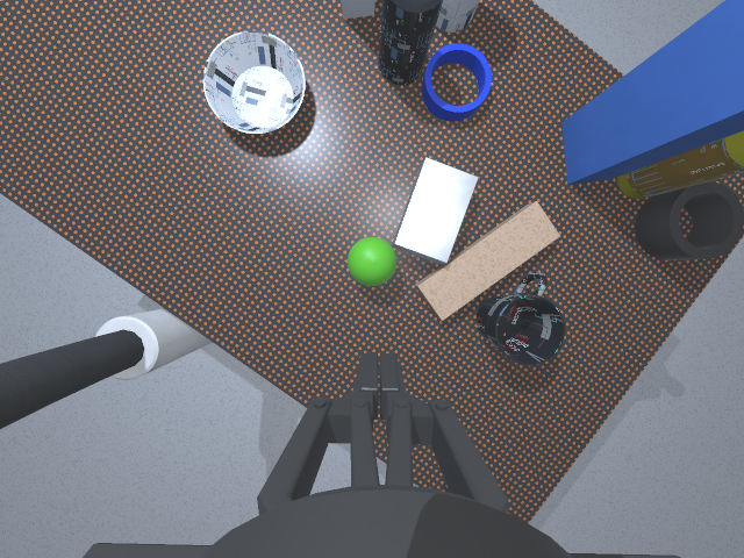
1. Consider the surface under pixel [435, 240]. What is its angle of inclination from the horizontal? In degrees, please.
0
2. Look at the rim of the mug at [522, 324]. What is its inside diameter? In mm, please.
82
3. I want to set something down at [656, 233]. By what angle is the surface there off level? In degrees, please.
90
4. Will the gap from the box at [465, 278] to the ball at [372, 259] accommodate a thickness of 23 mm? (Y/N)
Y
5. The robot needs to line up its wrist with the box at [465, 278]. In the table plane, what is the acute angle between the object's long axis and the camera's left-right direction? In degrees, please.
36
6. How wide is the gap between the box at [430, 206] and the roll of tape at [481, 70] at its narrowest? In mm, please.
78
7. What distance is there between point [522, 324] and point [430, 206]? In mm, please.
226
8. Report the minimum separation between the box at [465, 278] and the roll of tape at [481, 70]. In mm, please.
155
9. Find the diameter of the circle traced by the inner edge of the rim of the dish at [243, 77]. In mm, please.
129
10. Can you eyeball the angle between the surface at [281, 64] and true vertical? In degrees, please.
37
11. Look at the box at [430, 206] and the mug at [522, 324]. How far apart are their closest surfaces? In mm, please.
84
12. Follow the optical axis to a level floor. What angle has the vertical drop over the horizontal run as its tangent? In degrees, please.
88
